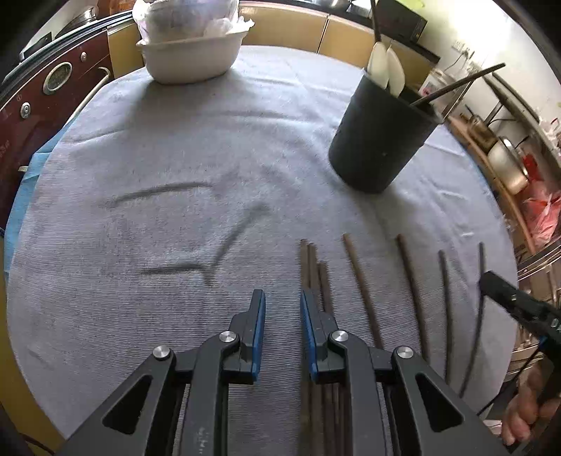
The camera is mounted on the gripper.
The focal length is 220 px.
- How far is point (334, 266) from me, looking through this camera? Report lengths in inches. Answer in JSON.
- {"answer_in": 6.2}
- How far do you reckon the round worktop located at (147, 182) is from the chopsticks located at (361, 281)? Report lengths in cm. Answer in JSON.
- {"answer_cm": 19.4}
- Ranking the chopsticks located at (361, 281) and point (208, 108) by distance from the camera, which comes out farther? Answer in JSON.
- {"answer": "point (208, 108)"}
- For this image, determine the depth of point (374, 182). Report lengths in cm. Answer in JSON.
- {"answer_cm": 18.3}
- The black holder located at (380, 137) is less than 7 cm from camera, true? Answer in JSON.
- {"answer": false}
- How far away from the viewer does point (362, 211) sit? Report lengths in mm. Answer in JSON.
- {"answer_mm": 184}
